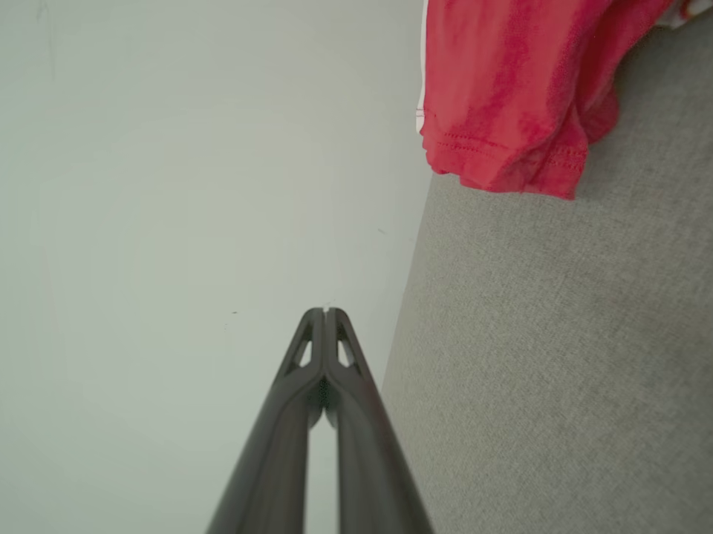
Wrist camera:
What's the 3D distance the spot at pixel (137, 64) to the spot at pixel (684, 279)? 55.6 centimeters
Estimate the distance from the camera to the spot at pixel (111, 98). 43.4 centimeters
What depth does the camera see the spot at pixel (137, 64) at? 43.2 centimeters
